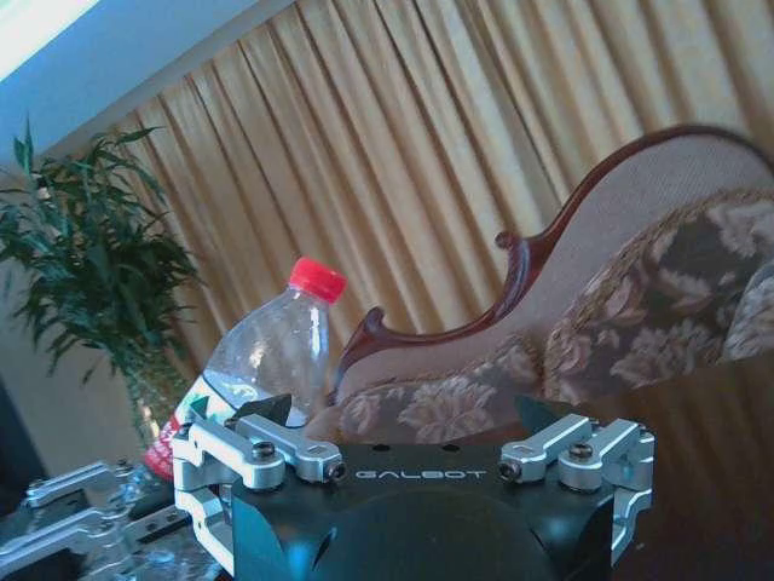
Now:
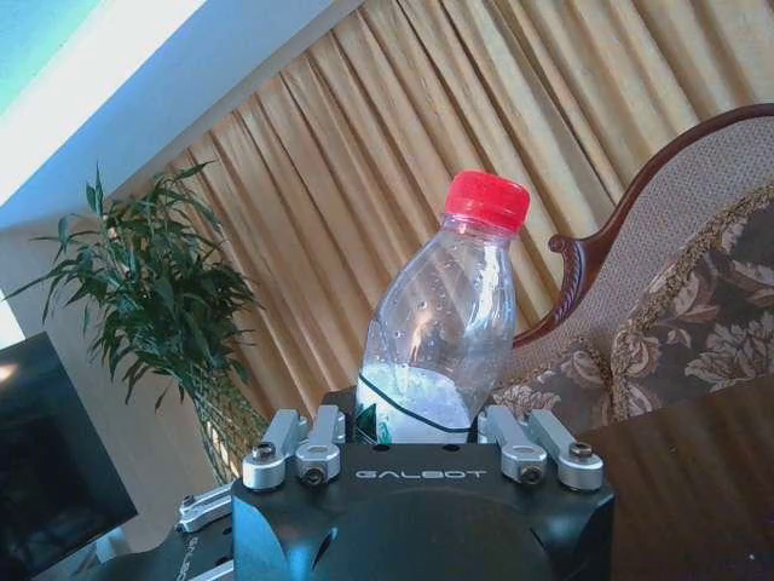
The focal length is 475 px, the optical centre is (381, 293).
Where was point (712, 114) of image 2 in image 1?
[656, 127]
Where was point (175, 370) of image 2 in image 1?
[107, 344]
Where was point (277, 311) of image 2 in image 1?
[221, 289]
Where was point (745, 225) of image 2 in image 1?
[675, 236]
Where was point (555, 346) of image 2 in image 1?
[494, 341]
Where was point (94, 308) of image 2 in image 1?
[19, 272]
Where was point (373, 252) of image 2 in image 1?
[323, 235]
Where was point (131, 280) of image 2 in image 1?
[61, 245]
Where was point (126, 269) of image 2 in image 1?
[57, 233]
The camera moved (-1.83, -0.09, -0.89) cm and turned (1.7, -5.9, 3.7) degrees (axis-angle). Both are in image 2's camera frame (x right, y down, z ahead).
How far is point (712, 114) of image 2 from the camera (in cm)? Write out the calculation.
Match in image 1: (656, 127)
Lens distortion: small
Without the rotation = (656, 127) rotated by (-1.7, 5.9, -3.7) degrees = (710, 112)
Parallax in x = 710 - 712 = -2 px, too small to triangulate
Estimated depth ≈ 182.2 cm
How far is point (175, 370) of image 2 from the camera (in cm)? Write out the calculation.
Match in image 1: (107, 344)
Lens distortion: small
Without the rotation = (107, 344) rotated by (-1.7, 5.9, -3.7) degrees = (172, 371)
Parallax in x = 172 - 175 = -3 px, too small to triangulate
Estimated depth ≈ 204.5 cm
